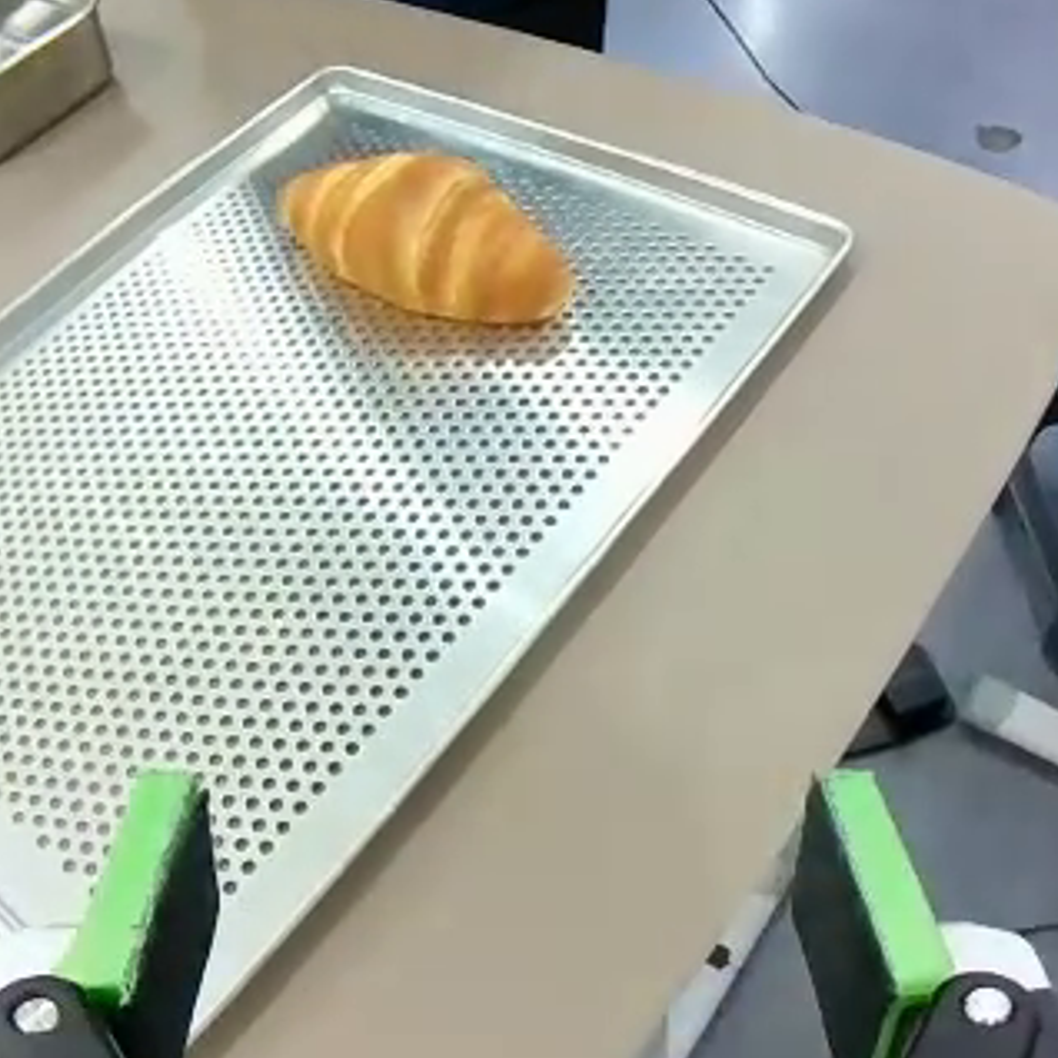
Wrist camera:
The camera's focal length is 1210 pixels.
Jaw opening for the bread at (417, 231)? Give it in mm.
Close to 67 mm.
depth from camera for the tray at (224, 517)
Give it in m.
Depth: 0.436 m.
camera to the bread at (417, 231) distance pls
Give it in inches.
The bread at (417, 231) sits about 18.4 in away.
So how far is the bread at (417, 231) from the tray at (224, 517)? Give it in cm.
Estimated: 13.4 cm.
